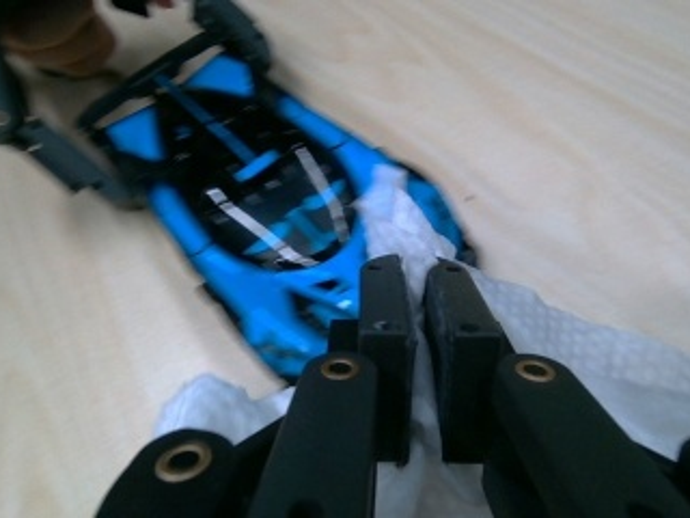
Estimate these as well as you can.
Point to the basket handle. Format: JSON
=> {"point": null}
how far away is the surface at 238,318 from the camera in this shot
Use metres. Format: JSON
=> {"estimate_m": 0.131}
